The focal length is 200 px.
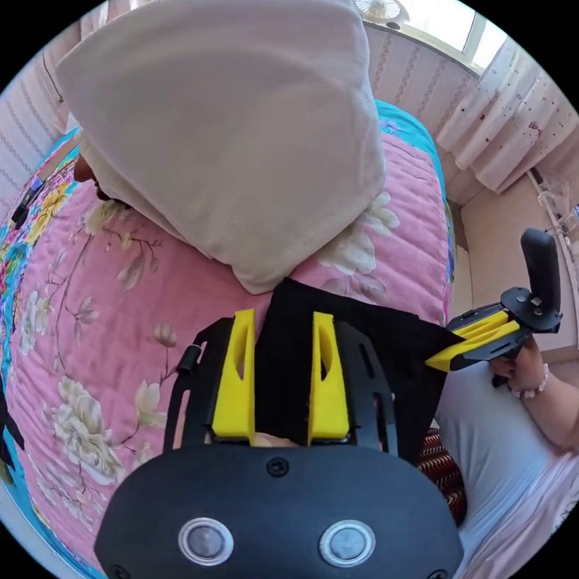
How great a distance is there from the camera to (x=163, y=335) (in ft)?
0.958

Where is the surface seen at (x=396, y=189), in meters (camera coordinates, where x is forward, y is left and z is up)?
(0.395, -0.247, 0.237)

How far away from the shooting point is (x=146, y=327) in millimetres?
295

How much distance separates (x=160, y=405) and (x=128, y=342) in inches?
5.19

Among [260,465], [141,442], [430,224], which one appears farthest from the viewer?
[430,224]

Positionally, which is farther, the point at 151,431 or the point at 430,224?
the point at 430,224

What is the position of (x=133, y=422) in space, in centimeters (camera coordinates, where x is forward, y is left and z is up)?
(23.3, 28.0, -22.7)

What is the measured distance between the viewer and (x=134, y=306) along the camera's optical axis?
306mm

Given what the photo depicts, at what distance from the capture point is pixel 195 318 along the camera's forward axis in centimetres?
30.4

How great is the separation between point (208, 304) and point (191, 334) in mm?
57

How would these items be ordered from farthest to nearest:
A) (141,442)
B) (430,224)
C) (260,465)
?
(430,224)
(141,442)
(260,465)

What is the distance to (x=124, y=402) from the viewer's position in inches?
9.60

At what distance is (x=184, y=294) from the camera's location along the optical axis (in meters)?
0.317

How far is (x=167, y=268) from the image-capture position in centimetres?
33.2

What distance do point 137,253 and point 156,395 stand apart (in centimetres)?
28.4

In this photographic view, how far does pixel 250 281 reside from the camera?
0.303 m

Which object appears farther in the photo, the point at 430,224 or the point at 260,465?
the point at 430,224

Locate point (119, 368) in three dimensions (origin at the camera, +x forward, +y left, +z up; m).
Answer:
(0.266, 0.315, -0.137)

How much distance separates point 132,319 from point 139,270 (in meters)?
0.100

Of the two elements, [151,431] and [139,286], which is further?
[139,286]

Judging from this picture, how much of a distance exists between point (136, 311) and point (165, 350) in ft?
0.336

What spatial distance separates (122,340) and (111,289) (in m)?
0.116

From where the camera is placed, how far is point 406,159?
451 mm
